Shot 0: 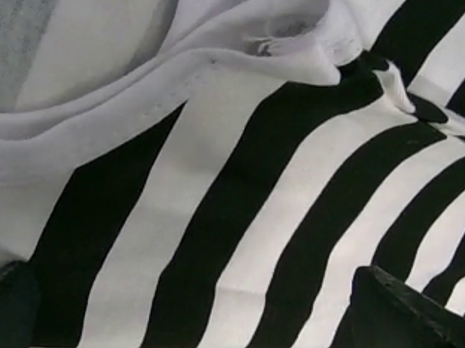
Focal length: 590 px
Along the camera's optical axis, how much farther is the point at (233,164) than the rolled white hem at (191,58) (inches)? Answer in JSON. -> {"value_in": 1.1}
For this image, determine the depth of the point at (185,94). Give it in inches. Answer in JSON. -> {"value_in": 5.2}
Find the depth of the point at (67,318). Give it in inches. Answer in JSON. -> {"value_in": 6.3}
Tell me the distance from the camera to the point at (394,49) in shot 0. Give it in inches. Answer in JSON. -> {"value_in": 6.2}
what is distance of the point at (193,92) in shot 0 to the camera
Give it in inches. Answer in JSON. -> {"value_in": 5.3}
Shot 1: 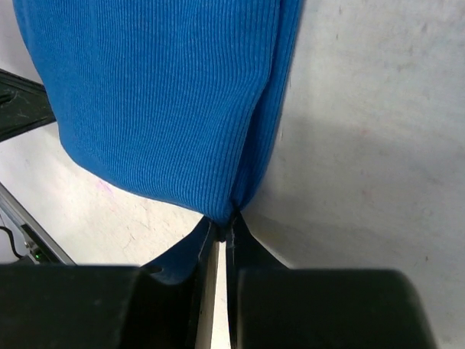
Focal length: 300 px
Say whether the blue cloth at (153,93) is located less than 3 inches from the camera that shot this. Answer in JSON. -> {"value": false}
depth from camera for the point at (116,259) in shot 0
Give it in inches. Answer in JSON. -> {"value_in": 6.2}
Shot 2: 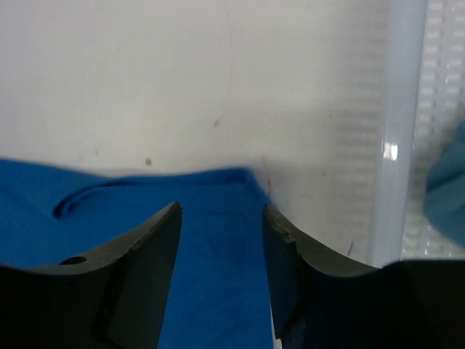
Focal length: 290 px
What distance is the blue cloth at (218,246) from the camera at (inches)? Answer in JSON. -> {"value_in": 10.0}
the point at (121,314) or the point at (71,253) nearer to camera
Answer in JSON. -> {"value": "point at (121,314)"}
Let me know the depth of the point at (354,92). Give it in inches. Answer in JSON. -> {"value_in": 8.4}
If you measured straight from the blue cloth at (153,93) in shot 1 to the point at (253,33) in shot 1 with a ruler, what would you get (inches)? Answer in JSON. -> {"value_in": 2.2}
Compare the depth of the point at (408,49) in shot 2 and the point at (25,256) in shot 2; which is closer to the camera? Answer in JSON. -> {"value": "point at (408,49) in shot 2"}
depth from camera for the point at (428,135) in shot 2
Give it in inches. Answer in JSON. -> {"value_in": 7.9}
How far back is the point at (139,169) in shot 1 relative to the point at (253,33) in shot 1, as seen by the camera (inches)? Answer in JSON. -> {"value_in": 1.9}
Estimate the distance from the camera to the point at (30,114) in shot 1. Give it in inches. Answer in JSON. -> {"value_in": 8.2}
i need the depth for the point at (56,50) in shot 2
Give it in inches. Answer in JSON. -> {"value_in": 10.7}
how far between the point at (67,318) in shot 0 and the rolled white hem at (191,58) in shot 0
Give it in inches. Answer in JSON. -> {"value_in": 3.3}
